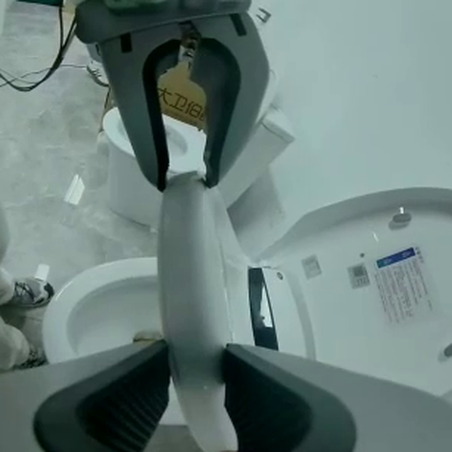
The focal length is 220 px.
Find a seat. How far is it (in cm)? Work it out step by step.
Location: (193, 259)
Endpoints: (163, 320), (229, 314)
Size in pixels = √((229 - 163)² + (320 - 314)²) = 66 px
Physical size ≈ 3.5 cm
Distance = focal length × physical size / size in pixels = 220 × 3.5 / 66 = 11.7 cm
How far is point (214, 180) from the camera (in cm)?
14.8
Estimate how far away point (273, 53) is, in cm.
123.7
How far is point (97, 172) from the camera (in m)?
1.06
